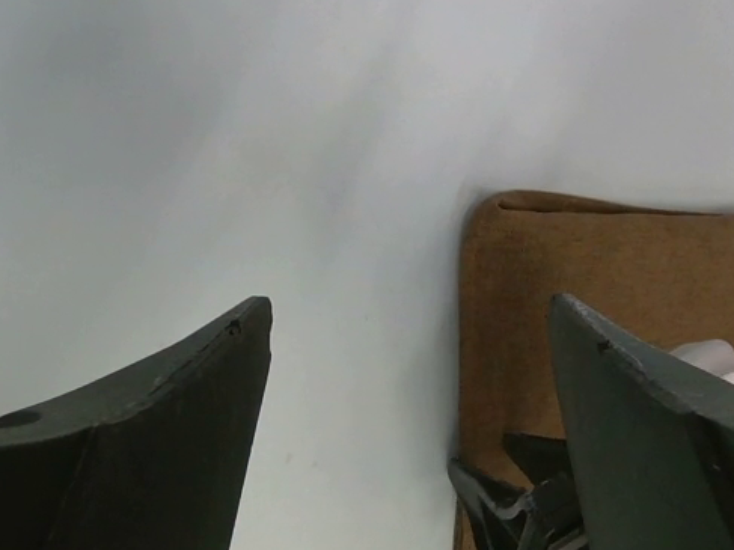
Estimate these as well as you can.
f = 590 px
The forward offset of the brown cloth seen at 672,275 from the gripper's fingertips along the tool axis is 13.9 centimeters.
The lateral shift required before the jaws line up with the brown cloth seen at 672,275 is 17.2 centimeters to the right.
